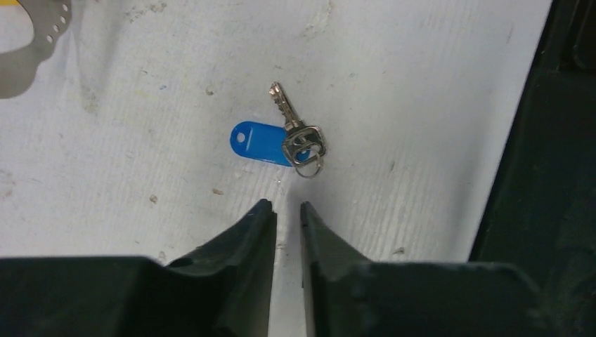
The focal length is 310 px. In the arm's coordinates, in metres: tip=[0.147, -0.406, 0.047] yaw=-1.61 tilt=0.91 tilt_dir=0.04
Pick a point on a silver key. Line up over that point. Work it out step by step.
Silver key: at (305, 140)
Spot straight below the gripper: (294, 201)
Offset right in the image ≈ 0.007 m
Offset up in the image ≈ 0.036 m
Image right, in the arm's axes = (cos(yaw), sin(yaw)) = (cos(-1.61), sin(-1.61)) = (-0.039, -0.999)
Image up, in the arm's axes = (-sin(yaw), cos(yaw)) = (0.999, -0.039)
Move = offset right · image right + offset up · image up = 0.007 · (-0.039, -0.999) + 0.036 · (0.999, -0.039) = (0.036, -0.008) m
New position = tip + move = (0.147, -0.406) + (0.036, -0.008) = (0.183, -0.414) m
Length of the move = √(0.036² + (-0.008)²) = 0.037 m
Lined up before moving (within 0.02 m)? 0.037 ≥ 0.02, so no
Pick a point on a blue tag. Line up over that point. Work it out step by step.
Blue tag: at (257, 138)
Spot straight below the gripper: (294, 201)
Offset right in the image ≈ -0.022 m
Offset up in the image ≈ 0.038 m
Image right, in the arm's axes = (cos(yaw), sin(yaw)) = (cos(-1.61), sin(-1.61)) = (-0.039, -0.999)
Image up, in the arm's axes = (-sin(yaw), cos(yaw)) = (0.999, -0.039)
Move = offset right · image right + offset up · image up = -0.022 · (-0.039, -0.999) + 0.038 · (0.999, -0.039) = (0.039, 0.020) m
New position = tip + move = (0.147, -0.406) + (0.039, 0.020) = (0.186, -0.386) m
Length of the move = √(0.039² + 0.020²) = 0.044 m
Lined up before moving (within 0.02 m)? 0.044 ≥ 0.02, so no
